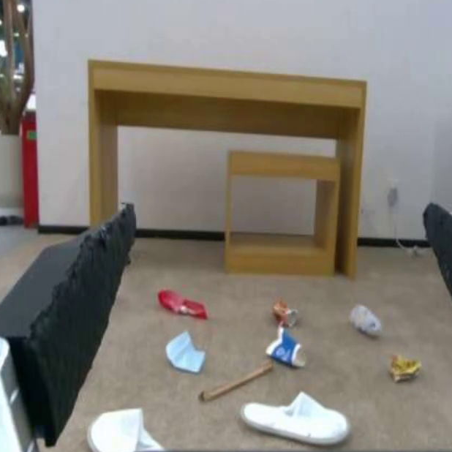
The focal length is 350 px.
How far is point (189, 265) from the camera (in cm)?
184.7
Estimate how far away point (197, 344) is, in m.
1.15
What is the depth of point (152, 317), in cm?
130.3
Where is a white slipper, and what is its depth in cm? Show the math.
Pixel: (304, 422)
Opposite edges: (249, 403), (349, 429)
Apparent size = sqrt((349 - 249)**2 + (429 - 403)**2) = 103 px
Real size ~ 24.1 cm
Distance = focal length * real size / apparent size = 350 * 24.1 / 103 = 81.9 cm
